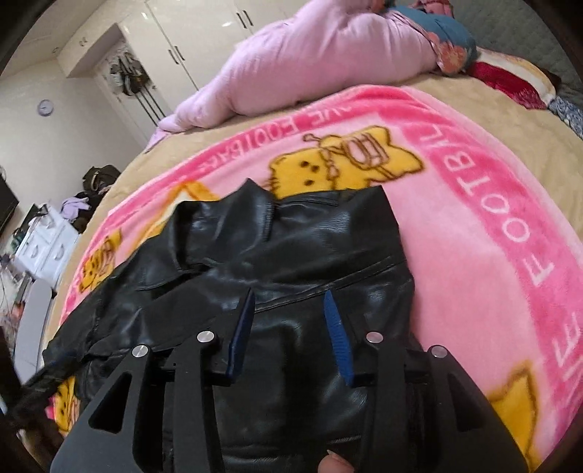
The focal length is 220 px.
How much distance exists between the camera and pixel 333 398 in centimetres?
10.7

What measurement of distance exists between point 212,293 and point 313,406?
0.400ft

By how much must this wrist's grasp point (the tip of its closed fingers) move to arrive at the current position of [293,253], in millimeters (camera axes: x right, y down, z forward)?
(2, -25, 38)

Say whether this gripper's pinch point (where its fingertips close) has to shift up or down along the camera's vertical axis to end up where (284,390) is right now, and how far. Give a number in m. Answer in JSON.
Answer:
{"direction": "down", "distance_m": 0.061}

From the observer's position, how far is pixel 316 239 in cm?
16.5

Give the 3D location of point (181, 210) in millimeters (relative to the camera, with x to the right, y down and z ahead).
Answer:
(-164, -43, 309)

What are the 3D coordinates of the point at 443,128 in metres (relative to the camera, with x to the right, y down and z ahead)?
(0.235, -0.168, 0.250)

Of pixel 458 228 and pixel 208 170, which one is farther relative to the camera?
pixel 208 170

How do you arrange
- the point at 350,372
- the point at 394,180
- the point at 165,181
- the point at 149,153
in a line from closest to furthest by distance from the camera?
1. the point at 350,372
2. the point at 394,180
3. the point at 165,181
4. the point at 149,153

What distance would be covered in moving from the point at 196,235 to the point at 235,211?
0.073 metres

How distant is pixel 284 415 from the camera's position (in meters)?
0.109

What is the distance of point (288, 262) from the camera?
0.543ft

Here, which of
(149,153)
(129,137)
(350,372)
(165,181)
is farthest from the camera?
(129,137)

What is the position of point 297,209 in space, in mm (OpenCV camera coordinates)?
(8, -32, 242)

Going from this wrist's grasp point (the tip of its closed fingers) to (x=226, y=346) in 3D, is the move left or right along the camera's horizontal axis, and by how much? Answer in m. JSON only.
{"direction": "left", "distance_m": 0.024}

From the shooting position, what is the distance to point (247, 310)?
97mm

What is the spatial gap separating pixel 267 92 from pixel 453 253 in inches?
24.30

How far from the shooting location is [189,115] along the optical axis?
2.587ft

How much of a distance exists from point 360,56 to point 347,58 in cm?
3.7

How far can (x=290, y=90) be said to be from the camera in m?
0.518

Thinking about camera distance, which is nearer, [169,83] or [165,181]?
[165,181]

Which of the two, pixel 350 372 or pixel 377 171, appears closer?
pixel 350 372

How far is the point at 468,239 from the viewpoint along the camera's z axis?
0.151 m

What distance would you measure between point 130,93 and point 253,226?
335.1 centimetres

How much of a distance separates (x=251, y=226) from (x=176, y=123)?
3.862 feet

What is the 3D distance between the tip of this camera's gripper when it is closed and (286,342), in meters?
0.034

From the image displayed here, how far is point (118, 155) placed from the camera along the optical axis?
217.8 cm
